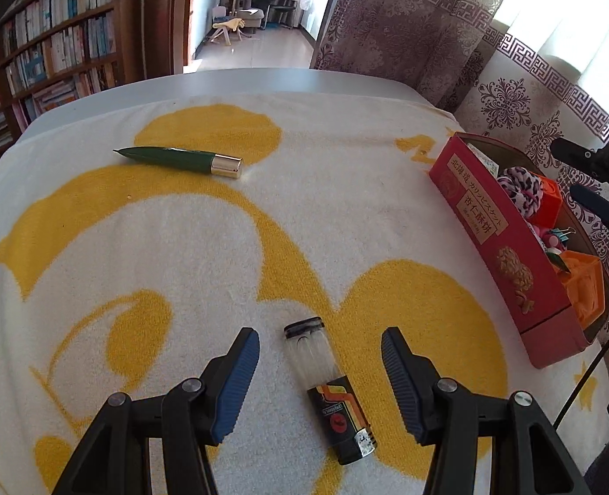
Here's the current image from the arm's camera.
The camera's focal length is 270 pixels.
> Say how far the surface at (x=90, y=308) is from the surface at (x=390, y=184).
Roughly 26.5 cm
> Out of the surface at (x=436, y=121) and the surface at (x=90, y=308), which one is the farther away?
The surface at (x=436, y=121)
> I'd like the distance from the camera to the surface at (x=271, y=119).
Roughly 27.9 cm
